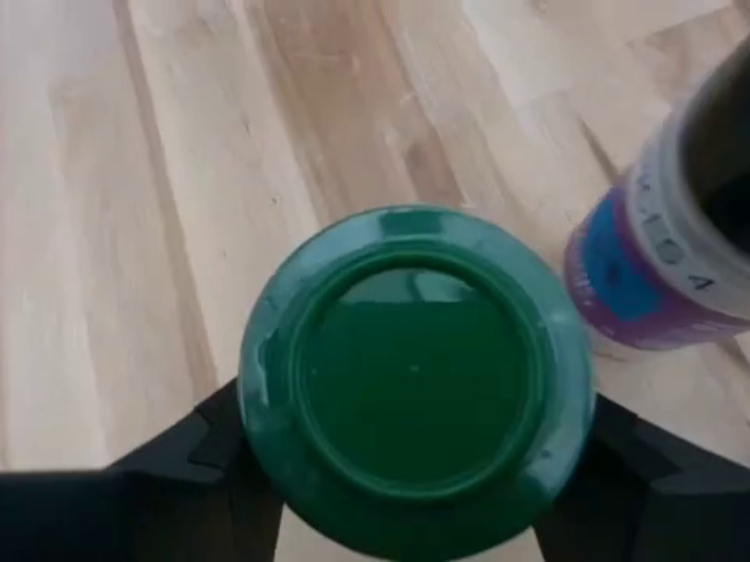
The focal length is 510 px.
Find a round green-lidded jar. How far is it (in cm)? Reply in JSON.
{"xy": [414, 383], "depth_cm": 6.2}
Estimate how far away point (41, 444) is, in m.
0.180
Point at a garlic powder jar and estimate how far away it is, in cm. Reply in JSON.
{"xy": [725, 186], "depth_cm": 7.5}
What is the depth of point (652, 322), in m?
0.115
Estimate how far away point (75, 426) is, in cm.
17.9
